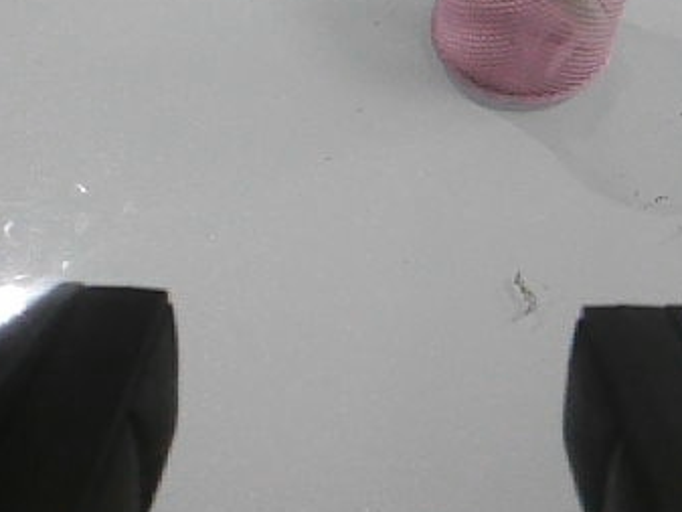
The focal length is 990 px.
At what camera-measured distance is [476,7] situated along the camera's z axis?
37.8cm

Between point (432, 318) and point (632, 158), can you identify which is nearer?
point (432, 318)

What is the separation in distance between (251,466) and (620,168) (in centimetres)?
18.6

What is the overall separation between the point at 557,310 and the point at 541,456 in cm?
5.5

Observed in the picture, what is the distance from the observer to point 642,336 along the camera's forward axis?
10.5 cm

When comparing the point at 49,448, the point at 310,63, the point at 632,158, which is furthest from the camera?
the point at 310,63

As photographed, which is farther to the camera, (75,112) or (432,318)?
(75,112)

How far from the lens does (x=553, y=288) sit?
1.241 ft

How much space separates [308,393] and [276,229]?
68mm

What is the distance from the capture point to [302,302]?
0.380 m

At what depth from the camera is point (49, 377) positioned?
3.88 inches

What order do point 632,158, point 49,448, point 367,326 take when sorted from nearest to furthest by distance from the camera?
1. point 49,448
2. point 367,326
3. point 632,158

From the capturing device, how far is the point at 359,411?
360 millimetres

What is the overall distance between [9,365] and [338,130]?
326mm

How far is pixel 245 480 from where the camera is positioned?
35.1cm

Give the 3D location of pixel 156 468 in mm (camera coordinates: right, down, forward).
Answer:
(-20, 23, 114)

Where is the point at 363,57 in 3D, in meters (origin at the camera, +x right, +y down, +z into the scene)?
(0.010, -0.087, 0.431)

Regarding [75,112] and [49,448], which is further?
[75,112]

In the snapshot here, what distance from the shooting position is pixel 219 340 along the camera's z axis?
1.226ft

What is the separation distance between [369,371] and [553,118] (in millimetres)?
135

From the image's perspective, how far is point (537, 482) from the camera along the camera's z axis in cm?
34.7

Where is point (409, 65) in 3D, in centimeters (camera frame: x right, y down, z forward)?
(3.0, -8.3, 42.8)
